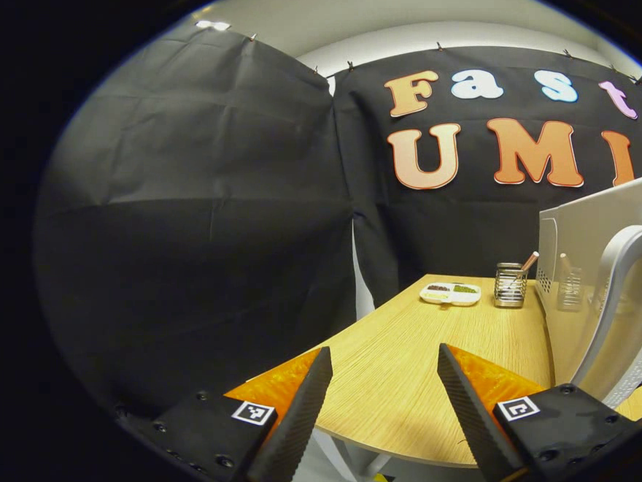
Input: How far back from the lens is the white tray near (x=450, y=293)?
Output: 54.7 cm.
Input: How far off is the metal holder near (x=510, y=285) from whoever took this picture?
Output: 42.1 cm.
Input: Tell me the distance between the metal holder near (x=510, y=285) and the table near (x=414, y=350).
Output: 33.8 cm.
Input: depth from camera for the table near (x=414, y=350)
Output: 32.0 cm.
